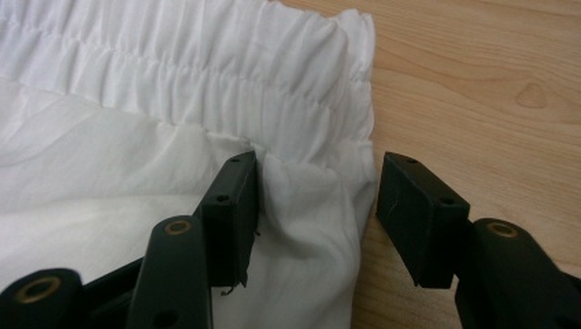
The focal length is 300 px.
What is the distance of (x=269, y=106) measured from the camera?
0.107m

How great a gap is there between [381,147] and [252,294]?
6.2 centimetres

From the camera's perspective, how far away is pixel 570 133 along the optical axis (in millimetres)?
119

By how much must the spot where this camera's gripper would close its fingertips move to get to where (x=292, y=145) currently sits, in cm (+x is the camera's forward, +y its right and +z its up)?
(-1.3, -0.8, 1.3)

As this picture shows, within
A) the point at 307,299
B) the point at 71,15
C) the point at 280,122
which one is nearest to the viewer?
the point at 307,299

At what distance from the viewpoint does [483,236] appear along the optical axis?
0.064m

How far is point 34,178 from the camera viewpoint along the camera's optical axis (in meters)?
0.104

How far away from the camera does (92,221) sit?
0.094 meters

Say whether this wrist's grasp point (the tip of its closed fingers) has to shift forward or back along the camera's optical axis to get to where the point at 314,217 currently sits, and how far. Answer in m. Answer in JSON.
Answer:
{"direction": "back", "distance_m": 0.022}

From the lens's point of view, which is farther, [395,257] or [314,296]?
[395,257]

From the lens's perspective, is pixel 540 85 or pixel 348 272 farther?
pixel 540 85

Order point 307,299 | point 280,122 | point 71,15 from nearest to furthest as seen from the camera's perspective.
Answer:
point 307,299
point 280,122
point 71,15

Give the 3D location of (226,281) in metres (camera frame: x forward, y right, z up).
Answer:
(0.074, -0.016, -0.029)

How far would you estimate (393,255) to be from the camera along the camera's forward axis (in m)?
0.105

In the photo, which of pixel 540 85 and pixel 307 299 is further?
pixel 540 85

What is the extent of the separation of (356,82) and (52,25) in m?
0.142

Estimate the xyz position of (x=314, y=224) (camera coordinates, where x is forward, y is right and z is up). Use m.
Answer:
(0.090, 0.007, -0.018)

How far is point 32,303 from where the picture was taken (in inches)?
2.01

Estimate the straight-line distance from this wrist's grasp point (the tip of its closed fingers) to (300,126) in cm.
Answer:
2.3

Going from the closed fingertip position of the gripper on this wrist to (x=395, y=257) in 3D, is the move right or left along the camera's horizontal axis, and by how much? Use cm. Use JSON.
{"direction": "right", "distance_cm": 3.0}

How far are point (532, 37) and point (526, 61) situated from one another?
1.6 cm

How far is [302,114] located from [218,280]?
5.8 cm

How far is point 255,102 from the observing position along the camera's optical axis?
0.111 m

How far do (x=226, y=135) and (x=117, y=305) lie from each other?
0.068 meters

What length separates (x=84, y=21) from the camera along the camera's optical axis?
13.4 centimetres

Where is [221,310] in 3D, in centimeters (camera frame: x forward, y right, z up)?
(7.8, -1.8, -3.9)

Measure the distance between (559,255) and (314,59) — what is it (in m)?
0.108
